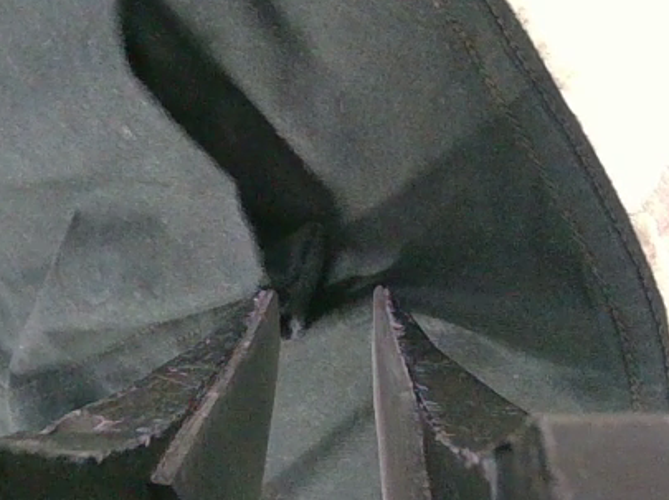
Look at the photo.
pixel (210, 114) distance from lens (m) ... 0.153
measured distance pixel (663, 251) to pixel (258, 155) (m) ... 0.089
depth to pixel (4, 339) (m) ... 0.240
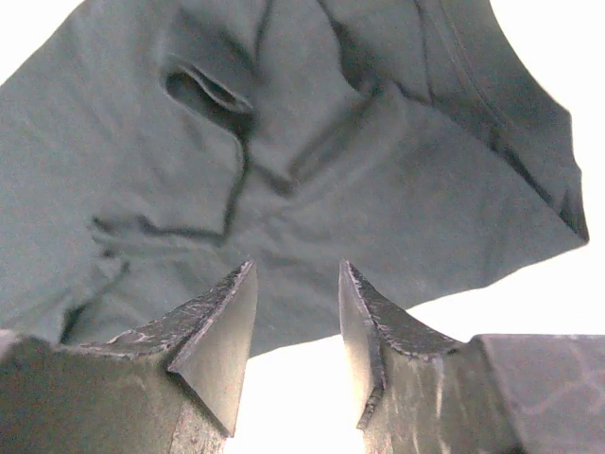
pixel (500, 22) distance from lens (m) ... 0.176
measured distance pixel (76, 183) to pixel (492, 132) (m) ... 0.276
depth to pixel (76, 183) (m) ... 0.268
